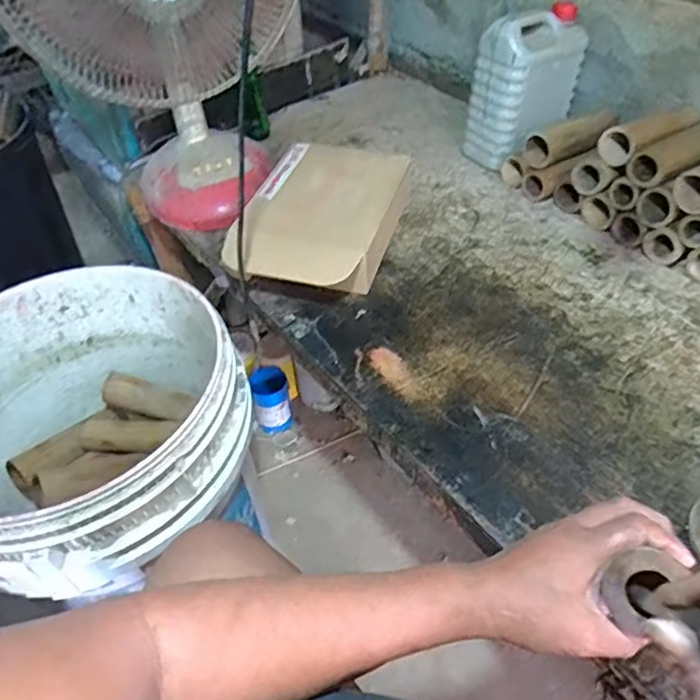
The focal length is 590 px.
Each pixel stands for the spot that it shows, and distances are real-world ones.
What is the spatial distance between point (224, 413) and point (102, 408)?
0.414 m

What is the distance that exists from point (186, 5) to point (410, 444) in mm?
589

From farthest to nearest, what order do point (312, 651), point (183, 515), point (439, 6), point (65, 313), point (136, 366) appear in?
point (439, 6)
point (136, 366)
point (65, 313)
point (183, 515)
point (312, 651)

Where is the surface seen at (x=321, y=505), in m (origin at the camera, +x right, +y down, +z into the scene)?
(-0.059, 0.319, 1.204)

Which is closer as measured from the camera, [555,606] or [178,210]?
[555,606]

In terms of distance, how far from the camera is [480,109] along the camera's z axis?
3.310 ft

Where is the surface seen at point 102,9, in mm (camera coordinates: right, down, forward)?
(-297, -409, 710)

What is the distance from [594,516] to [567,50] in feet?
2.706

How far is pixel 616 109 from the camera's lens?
3.326ft

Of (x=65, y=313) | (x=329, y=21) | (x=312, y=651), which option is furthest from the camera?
(x=329, y=21)

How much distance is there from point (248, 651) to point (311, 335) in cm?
48.7

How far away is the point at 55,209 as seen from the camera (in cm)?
151.4

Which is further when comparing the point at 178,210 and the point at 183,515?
the point at 178,210

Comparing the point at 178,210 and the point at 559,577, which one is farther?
the point at 178,210

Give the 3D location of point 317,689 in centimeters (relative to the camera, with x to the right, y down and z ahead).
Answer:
(-2.0, 21.2, 36.8)

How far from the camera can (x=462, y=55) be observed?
1.264m

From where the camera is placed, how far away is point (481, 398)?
69.9cm

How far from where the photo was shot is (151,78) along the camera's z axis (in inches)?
33.02

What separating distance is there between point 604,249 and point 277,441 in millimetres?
766

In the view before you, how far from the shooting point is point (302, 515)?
46.90 inches

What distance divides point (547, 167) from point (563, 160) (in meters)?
0.026

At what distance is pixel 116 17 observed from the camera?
2.381 ft

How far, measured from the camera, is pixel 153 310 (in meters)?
0.906
